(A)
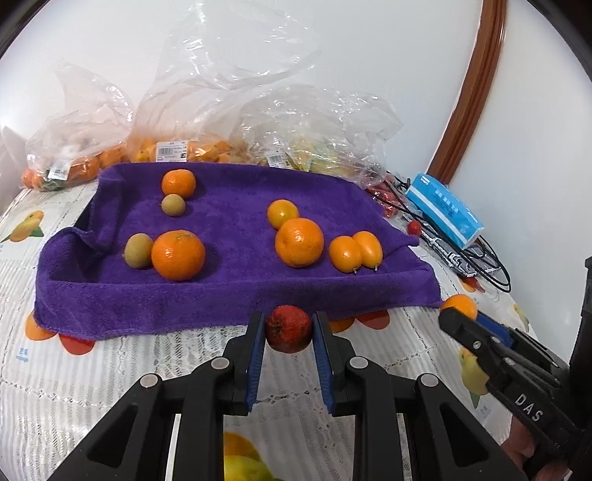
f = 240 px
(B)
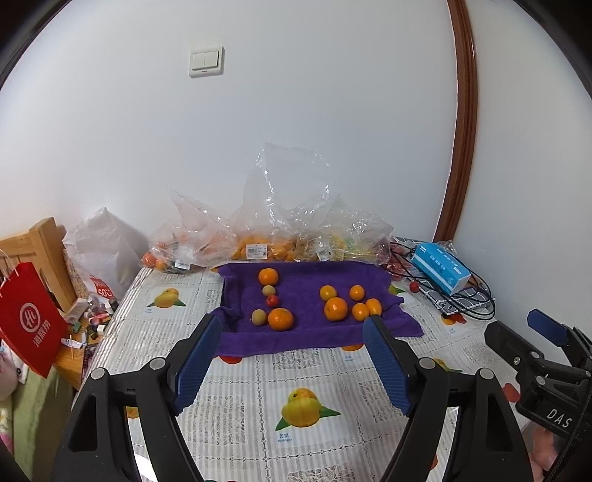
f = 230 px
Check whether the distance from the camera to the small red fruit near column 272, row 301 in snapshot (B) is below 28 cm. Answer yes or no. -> No
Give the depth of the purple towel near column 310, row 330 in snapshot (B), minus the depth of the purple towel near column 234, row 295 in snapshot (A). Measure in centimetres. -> 20.3
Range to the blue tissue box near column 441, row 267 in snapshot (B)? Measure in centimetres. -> 47.7
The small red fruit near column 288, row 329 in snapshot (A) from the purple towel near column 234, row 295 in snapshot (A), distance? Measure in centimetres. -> 4.8
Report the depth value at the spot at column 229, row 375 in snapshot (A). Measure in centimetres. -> 6.9
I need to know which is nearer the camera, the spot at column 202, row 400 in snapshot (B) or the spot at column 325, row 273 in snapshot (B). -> spot at column 202, row 400 in snapshot (B)
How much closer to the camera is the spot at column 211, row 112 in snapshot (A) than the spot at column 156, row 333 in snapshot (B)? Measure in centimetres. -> 6.3
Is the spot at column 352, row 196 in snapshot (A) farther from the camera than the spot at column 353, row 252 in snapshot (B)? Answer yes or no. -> No
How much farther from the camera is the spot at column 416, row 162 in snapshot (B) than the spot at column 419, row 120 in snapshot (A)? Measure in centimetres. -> 9.3
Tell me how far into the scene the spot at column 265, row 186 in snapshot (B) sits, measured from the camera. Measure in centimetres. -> 39.4
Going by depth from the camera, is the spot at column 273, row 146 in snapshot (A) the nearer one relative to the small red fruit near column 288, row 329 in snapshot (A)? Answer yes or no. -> No
